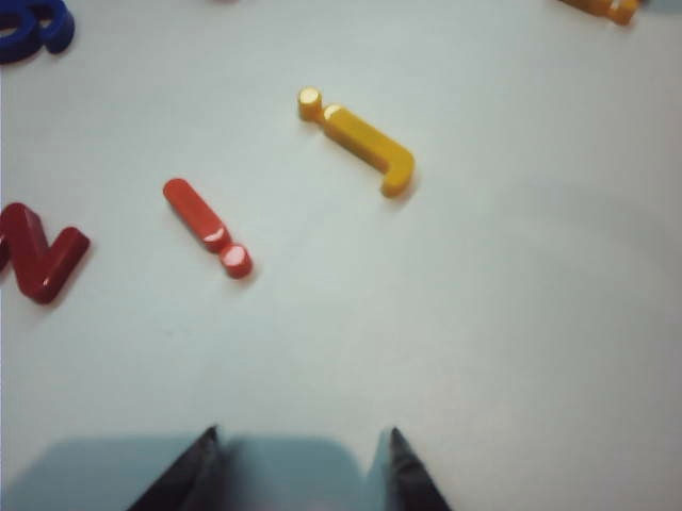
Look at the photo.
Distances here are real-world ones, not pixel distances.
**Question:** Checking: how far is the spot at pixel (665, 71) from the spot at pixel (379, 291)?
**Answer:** It comes to 115 mm.

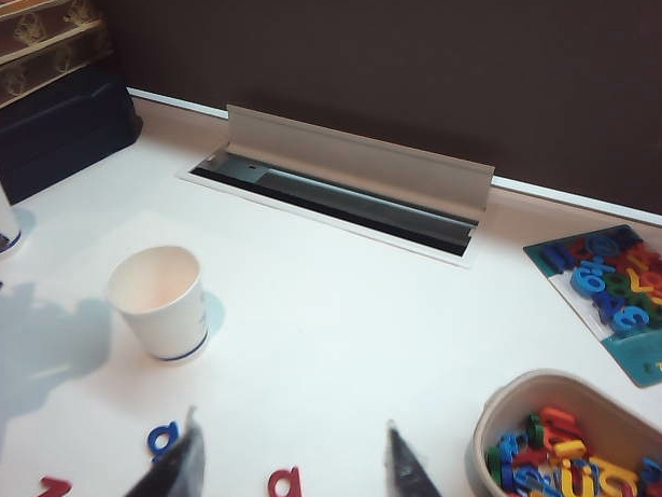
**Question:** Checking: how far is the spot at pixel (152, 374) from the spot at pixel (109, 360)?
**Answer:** It comes to 45 mm.

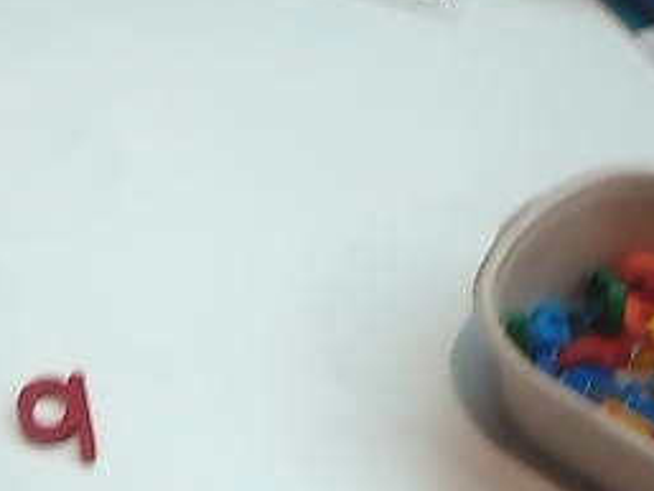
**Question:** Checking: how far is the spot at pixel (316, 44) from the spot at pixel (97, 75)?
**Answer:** It comes to 98 mm.

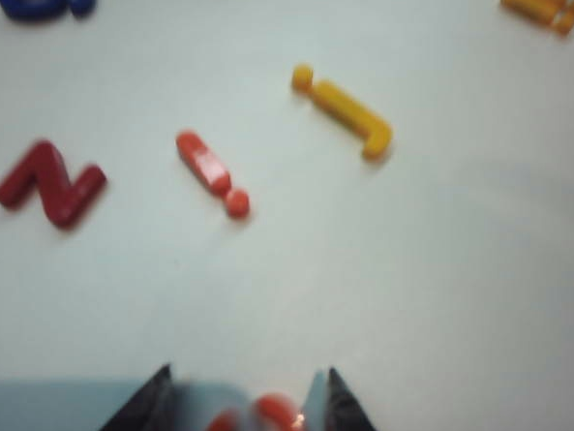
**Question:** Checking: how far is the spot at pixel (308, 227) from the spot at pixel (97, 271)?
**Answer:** It comes to 59 mm.

